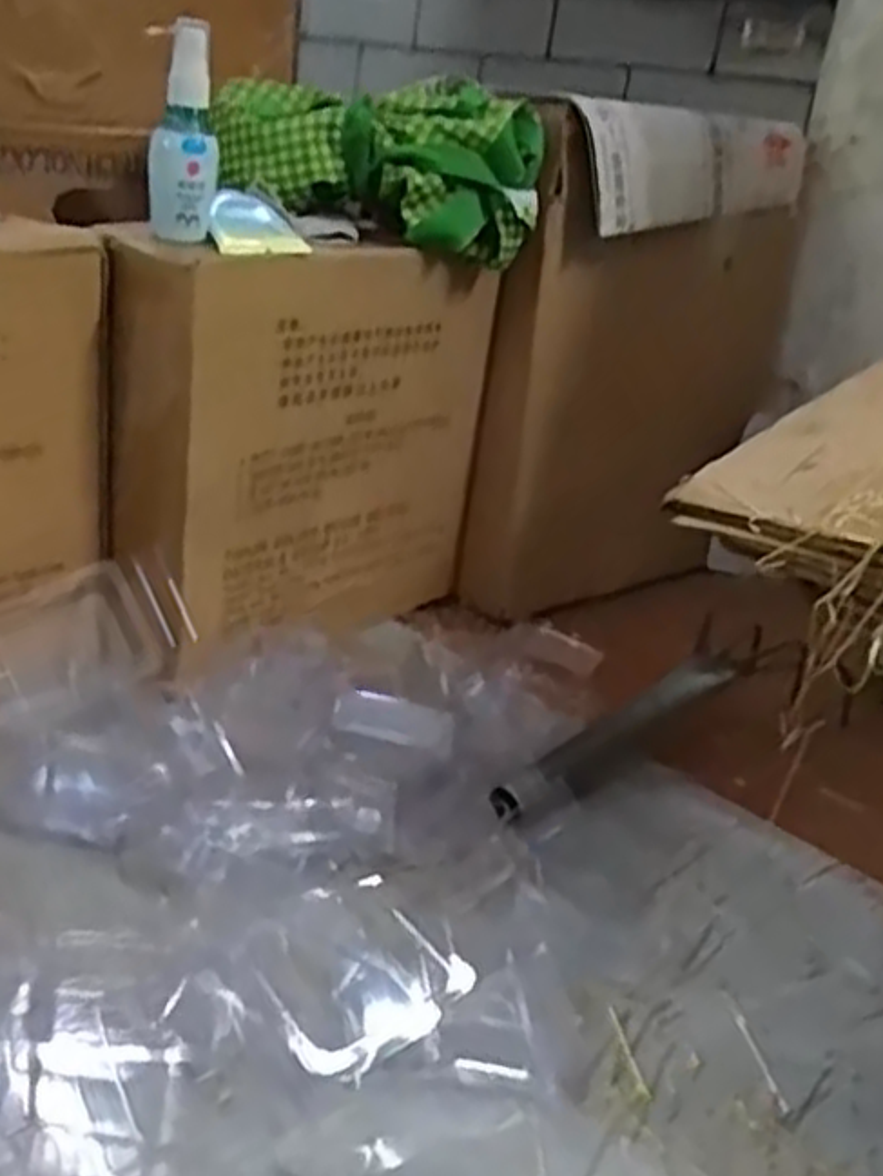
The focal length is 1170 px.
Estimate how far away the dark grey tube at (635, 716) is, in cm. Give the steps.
Opposite edges: (492, 809), (760, 626)
Real size ≈ 20.1 cm
Size in pixels = √((760 - 492)² + (809 - 626)²) = 325 px
Depth = focal length · real size / size in pixels = 1170 · 20.1 / 325 = 72.4 cm
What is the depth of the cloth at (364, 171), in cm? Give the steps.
Opposite edges: (211, 110), (537, 190)
Real size ≈ 22.3 cm
Size in pixels = √((537 - 211)² + (190 - 110)²) = 336 px
Depth = focal length · real size / size in pixels = 1170 · 22.3 / 336 = 77.7 cm
